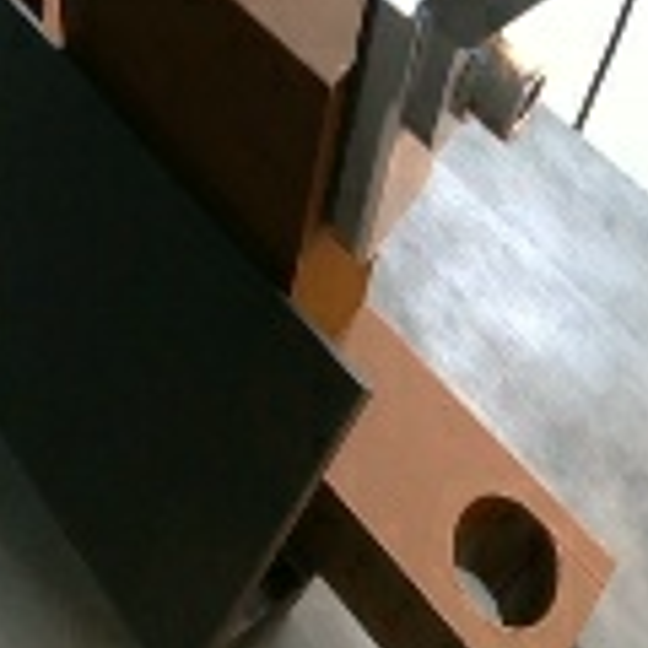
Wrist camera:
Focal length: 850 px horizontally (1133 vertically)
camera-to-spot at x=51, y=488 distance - 0.148 m
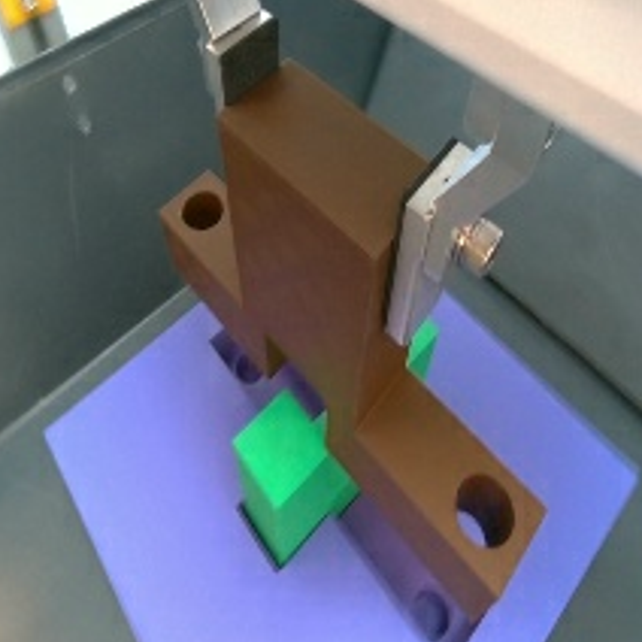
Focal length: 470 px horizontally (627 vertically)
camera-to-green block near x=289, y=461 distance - 0.194 m
